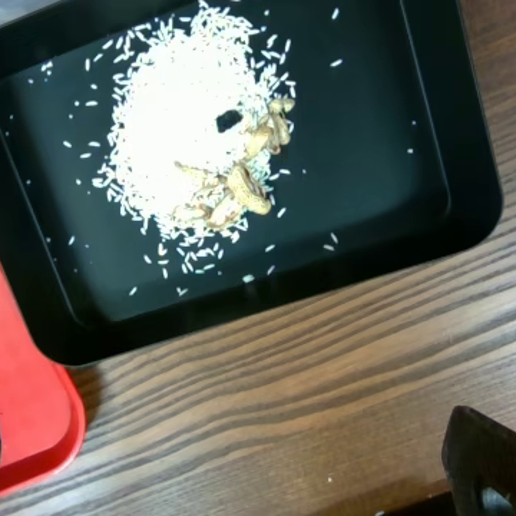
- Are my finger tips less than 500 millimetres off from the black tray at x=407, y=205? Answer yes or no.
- Yes
